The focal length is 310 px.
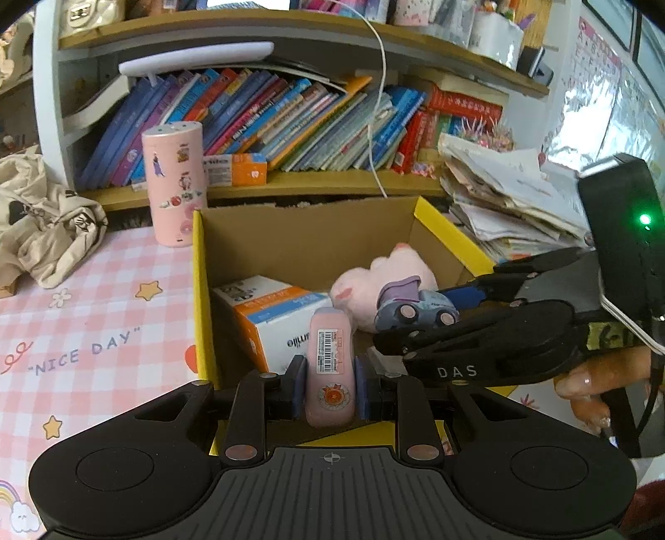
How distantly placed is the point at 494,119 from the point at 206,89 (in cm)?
61.7

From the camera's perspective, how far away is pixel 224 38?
0.380m

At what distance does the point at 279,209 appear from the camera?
28.2 centimetres

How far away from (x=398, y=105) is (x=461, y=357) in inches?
22.07

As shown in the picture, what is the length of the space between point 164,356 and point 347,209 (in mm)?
237

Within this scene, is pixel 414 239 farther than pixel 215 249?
Yes

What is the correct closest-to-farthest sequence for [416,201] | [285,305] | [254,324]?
[254,324] → [285,305] → [416,201]

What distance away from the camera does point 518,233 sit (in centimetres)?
44.3

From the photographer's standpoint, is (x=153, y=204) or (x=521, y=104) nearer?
(x=153, y=204)

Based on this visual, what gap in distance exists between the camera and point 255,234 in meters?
0.288

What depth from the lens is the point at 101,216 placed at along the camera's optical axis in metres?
0.379

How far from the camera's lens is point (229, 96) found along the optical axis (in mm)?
427

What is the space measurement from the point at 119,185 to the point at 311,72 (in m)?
0.398

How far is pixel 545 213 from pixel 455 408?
1.601ft

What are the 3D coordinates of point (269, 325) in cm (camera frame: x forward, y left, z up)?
(18.2, 3.8, -2.3)

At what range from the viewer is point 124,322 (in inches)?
11.44

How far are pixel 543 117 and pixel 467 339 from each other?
0.696 metres

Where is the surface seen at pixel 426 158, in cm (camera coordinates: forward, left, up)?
(62.4, -20.5, 28.5)

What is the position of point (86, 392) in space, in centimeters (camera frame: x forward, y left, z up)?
(21.8, 24.1, -10.3)

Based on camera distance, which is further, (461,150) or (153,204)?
(461,150)

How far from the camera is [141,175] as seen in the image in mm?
452

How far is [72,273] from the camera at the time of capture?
331 millimetres

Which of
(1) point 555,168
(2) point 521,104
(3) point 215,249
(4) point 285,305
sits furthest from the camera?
(1) point 555,168
